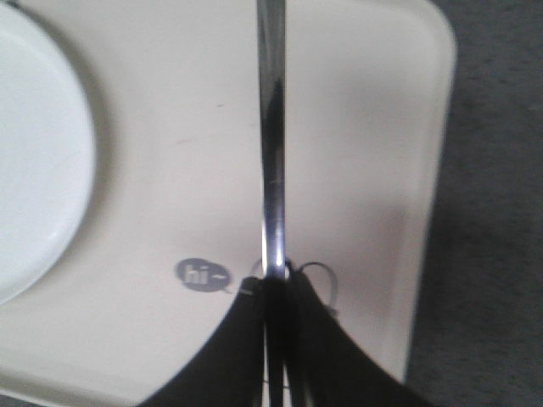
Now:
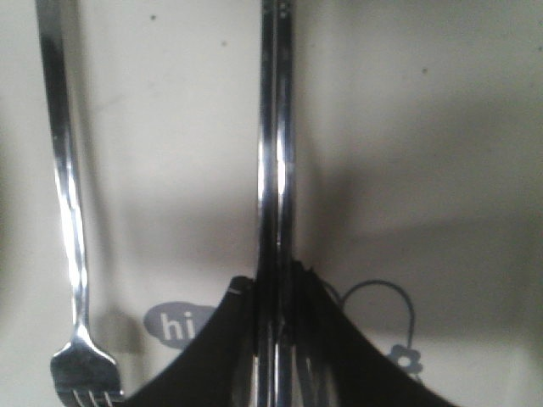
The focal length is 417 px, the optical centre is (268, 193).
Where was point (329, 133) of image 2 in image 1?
[304, 177]
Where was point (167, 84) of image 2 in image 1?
[227, 136]
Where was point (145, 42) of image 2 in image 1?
[221, 114]
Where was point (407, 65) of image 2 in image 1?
[347, 151]
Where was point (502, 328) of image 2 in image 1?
[381, 301]
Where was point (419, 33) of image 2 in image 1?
[354, 138]
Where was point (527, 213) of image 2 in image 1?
[397, 236]
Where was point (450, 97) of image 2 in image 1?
[365, 170]
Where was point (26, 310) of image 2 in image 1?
[101, 250]
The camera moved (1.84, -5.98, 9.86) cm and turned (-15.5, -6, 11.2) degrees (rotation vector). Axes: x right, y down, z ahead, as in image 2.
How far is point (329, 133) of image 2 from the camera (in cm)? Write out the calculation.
In image 1: (304, 177)
Lens distortion: small
With the camera's turn undone = (304, 177) rotated by (15.5, 6, -11.2) degrees = (336, 48)
Disparity in y = 48 - 133 = -85 px
Pixels from centre = 48 - 193 = -145 px
Depth = (focal length × move down - pixels from centre × move ahead) / disparity = (417 × (-5.98) - (-145) × 9.86) / (-85) = (-2493.66 - (-1429.7)) / (-85) = -1063.96 / (-85) = 12.5 cm
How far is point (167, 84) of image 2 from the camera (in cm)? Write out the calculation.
In image 1: (227, 136)
Lens distortion: small
With the camera's turn undone = (227, 136) rotated by (15.5, 6, -11.2) degrees = (247, 21)
Disparity in x = 247 - 167 = 80 px
Pixels from centre = 247 - 268 = -21 px
Depth = (focal length × move right - pixels from centre × move ahead) / disparity = (417 × 1.84 - (-21) × 9.86) / 80 = (767.28 - (-207.06)) / 80 = 974.34 / 80 = 12.2 cm
